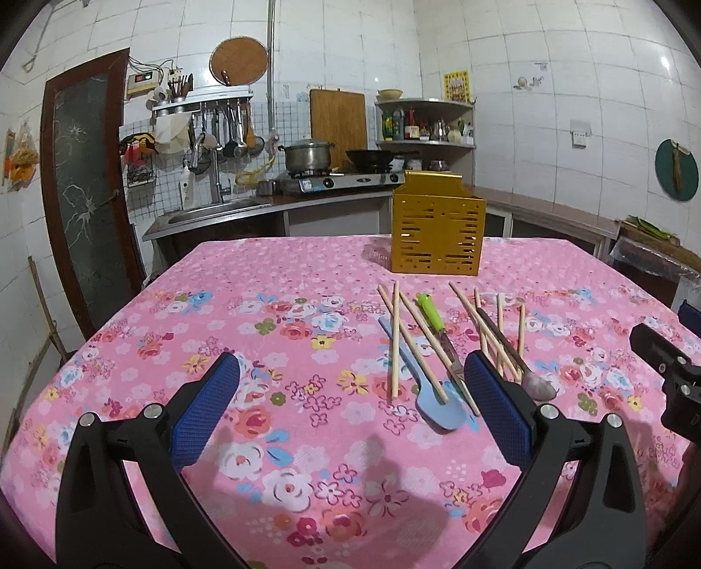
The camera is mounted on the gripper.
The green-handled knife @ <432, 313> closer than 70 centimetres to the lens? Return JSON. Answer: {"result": true}
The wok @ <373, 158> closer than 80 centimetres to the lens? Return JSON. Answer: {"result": false}
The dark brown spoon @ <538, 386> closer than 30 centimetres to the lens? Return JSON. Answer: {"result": true}
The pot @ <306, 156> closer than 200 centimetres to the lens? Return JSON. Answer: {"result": true}
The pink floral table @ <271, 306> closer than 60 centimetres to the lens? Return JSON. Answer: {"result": true}
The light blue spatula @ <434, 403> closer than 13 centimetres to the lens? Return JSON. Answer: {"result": false}
